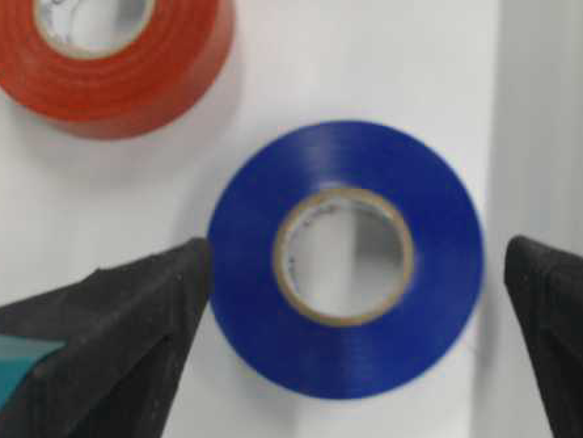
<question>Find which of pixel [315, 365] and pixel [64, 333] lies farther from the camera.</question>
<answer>pixel [315, 365]</answer>
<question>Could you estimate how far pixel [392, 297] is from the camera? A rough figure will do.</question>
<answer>21 centimetres</answer>
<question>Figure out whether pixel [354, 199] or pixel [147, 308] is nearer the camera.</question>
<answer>pixel [147, 308]</answer>
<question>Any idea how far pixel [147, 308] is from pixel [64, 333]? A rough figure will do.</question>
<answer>2 centimetres</answer>
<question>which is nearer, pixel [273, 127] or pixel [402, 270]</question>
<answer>pixel [402, 270]</answer>
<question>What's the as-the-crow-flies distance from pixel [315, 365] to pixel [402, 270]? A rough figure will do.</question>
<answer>3 centimetres</answer>
